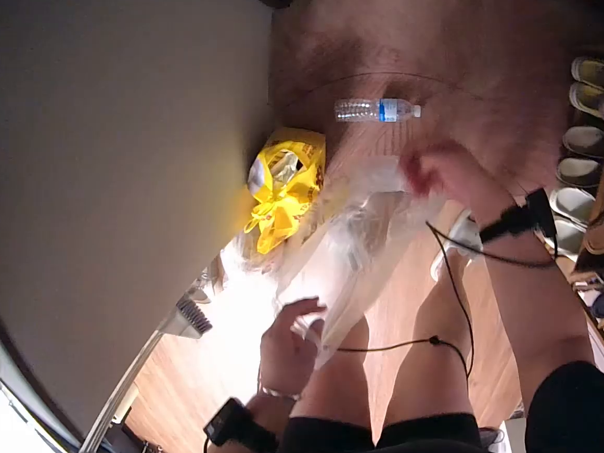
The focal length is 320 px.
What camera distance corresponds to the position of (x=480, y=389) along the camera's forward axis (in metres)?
1.168

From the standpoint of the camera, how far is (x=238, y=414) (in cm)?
34.2

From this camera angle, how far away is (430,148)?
0.391 meters

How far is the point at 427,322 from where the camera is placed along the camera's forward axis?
633mm

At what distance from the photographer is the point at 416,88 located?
2.528 feet

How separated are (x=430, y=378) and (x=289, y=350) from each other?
285 mm

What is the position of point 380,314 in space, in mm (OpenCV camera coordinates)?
(271, 311, 1074)

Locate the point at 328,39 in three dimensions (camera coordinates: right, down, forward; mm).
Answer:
(42, -516, 776)

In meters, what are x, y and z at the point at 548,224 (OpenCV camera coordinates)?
(0.322, -0.009, 0.332)

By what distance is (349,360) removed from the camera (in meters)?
0.573

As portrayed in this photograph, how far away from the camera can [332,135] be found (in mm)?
874

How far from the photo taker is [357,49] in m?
0.771

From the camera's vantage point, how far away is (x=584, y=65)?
20.33 inches
